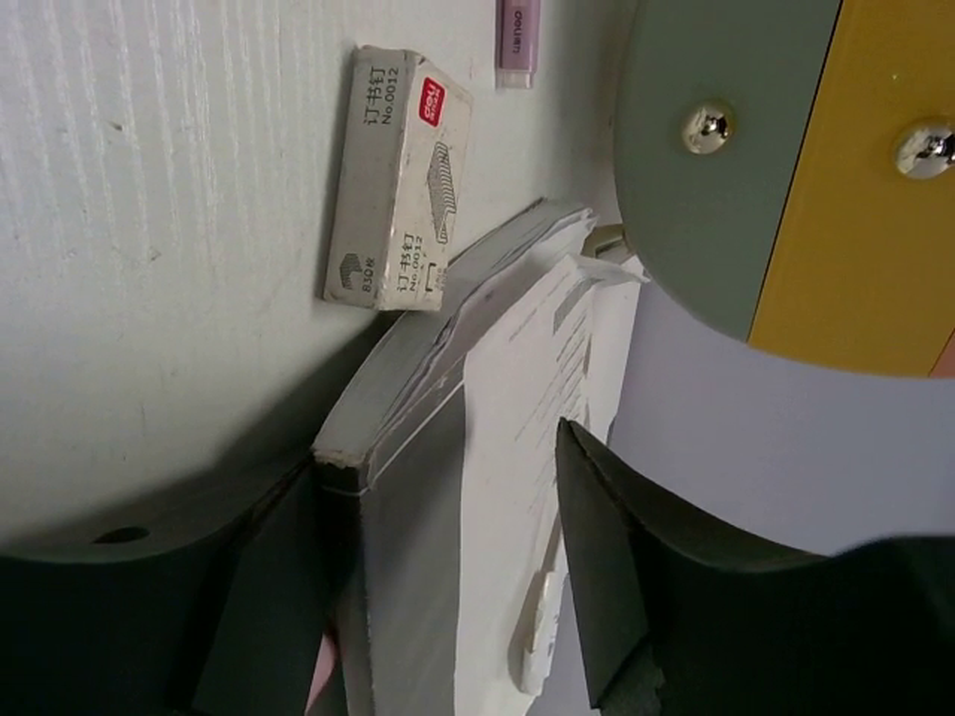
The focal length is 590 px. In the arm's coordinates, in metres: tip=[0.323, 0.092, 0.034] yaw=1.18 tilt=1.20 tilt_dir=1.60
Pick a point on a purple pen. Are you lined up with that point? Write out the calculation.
Purple pen: pixel (523, 70)
Spot straight below the gripper: (453, 431)
Gap right in the image: about 0.085 m
Gap up in the image: about 0.080 m
Image right, in the arm's axes = (cos(yaw), sin(yaw)) = (cos(1.18), sin(1.18)) = (0.381, 0.925)
Image up, in the arm's axes = (-sin(yaw), cos(yaw)) = (-0.925, 0.381)
Move = gap right * image right + gap up * image up = 0.085 * (0.381, 0.925) + 0.080 * (-0.925, 0.381) = (-0.042, 0.109) m
Target = tip + move = (0.323, 0.092) + (-0.042, 0.109) = (0.281, 0.201) m
Length of the move = sqrt((-0.042)^2 + 0.109^2) = 0.117 m
Lined up (within 0.02 m)? 0.117 >= 0.02, so no
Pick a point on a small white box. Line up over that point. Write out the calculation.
Small white box: pixel (409, 115)
Spot straight below the gripper: (453, 431)
Gap right in the image: about 0.003 m
Gap up in the image: about 0.074 m
Image right, in the arm's axes = (cos(yaw), sin(yaw)) = (cos(1.18), sin(1.18)) = (0.381, 0.925)
Image up, in the arm's axes = (-sin(yaw), cos(yaw)) = (-0.925, 0.381)
Move = gap right * image right + gap up * image up = 0.003 * (0.381, 0.925) + 0.074 * (-0.925, 0.381) = (-0.067, 0.031) m
Target = tip + move = (0.323, 0.092) + (-0.067, 0.031) = (0.256, 0.123) m
Length of the move = sqrt((-0.067)^2 + 0.031^2) = 0.074 m
Lined up to begin with (within 0.02 m)? 0.074 >= 0.02, so no
